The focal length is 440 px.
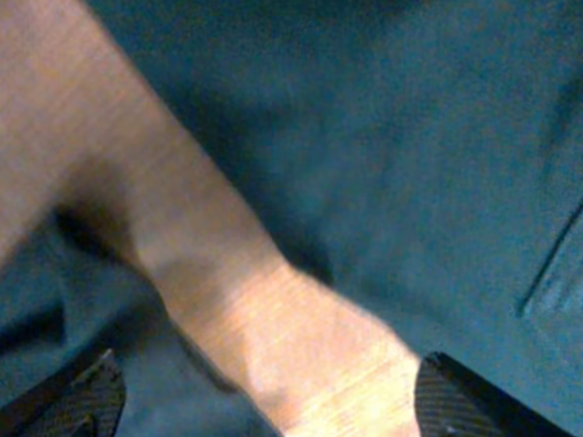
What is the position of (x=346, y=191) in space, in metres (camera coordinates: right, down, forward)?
(0.015, -0.007, 0.119)

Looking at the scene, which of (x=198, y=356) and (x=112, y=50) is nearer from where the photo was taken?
(x=112, y=50)

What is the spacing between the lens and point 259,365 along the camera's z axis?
15.2cm

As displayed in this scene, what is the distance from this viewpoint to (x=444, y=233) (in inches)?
4.86

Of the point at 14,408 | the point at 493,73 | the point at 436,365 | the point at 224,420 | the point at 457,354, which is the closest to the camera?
the point at 14,408

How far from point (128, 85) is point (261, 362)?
3.93 inches

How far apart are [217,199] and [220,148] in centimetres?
1.8

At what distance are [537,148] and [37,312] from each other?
16.3 cm

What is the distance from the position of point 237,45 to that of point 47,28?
5.5 cm

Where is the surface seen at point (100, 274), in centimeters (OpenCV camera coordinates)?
(-6.2, 1.8, 13.8)

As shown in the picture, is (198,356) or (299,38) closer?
(299,38)

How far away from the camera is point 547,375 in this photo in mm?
141

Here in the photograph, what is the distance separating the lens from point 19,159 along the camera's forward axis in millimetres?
128

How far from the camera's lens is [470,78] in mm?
109

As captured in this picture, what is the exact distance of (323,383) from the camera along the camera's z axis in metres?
0.15

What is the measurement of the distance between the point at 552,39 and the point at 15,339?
0.19m

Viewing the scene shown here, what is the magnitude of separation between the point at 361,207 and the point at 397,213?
1.0 cm

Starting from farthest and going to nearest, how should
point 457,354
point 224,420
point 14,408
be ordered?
1. point 224,420
2. point 457,354
3. point 14,408

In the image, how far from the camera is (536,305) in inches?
5.18

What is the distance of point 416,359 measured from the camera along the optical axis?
15.1 centimetres

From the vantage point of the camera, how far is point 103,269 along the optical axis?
0.14 m

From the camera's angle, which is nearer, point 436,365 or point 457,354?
point 436,365

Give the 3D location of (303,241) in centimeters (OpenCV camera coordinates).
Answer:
(0.3, 0.7, 12.6)
